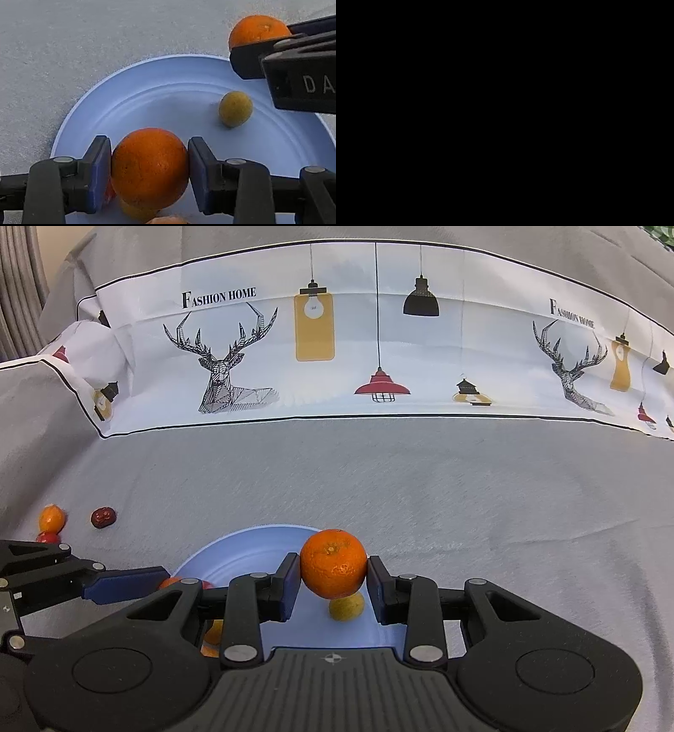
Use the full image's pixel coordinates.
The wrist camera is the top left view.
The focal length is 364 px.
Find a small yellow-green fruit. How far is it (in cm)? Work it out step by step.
Location: (236, 108)
Edge pixels: (217, 114), (253, 103)
Span in the image = √((253 - 217)² + (114 - 103)²) = 38 px
Actual span ≈ 2.7 cm
Depth = focal length · actual span / span in the image = 364 · 2.7 / 38 = 25.9 cm
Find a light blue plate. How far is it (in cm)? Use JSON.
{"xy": [196, 83], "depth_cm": 28.3}
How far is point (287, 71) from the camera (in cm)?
11.5
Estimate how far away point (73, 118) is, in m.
0.24
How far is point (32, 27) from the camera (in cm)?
32.8
